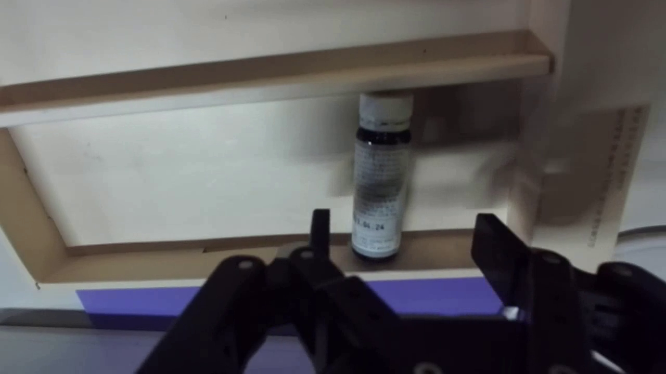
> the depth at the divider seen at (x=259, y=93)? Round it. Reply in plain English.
Looks like 15cm.
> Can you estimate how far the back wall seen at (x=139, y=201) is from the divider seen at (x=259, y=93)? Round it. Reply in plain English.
I'd say 10cm.
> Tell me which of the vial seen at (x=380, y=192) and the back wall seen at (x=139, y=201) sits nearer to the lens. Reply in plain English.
The vial, it seems.
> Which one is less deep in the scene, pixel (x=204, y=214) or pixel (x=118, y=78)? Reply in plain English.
Pixel (x=118, y=78), it seems.
